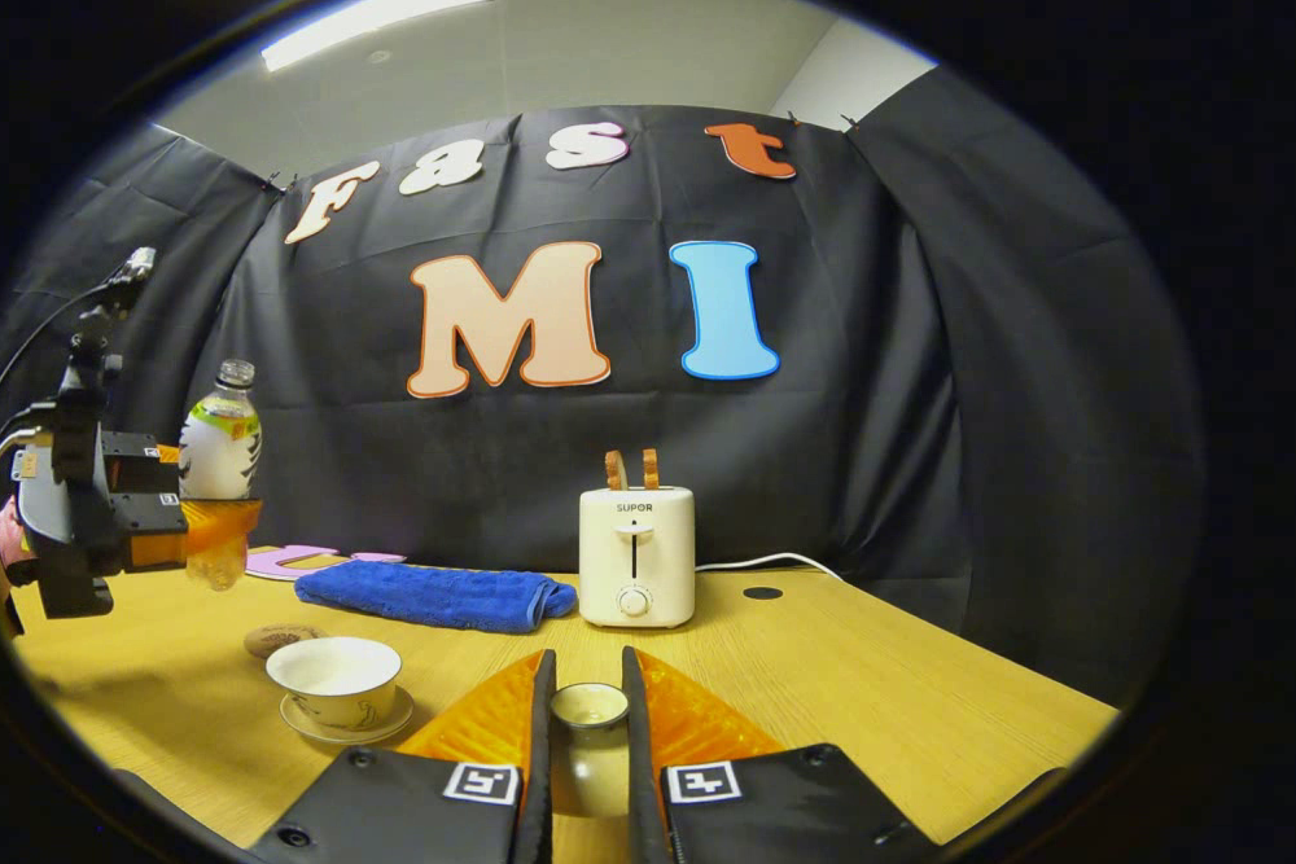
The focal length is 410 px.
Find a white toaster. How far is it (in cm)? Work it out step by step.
Position in the image: (633, 520)
Opposite edges: (579, 556), (695, 556)
Span in the image = 695 - 579 = 116 px
Physical span ~ 12.8 cm
Distance = focal length * physical span / span in the image = 410 * 12.8 / 116 = 45.2 cm
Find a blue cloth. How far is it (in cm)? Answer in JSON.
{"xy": [494, 601], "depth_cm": 46.7}
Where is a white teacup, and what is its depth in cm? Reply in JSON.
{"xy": [338, 669], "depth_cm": 20.9}
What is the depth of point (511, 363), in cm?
74.6
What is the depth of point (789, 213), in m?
0.65
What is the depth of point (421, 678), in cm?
30.5
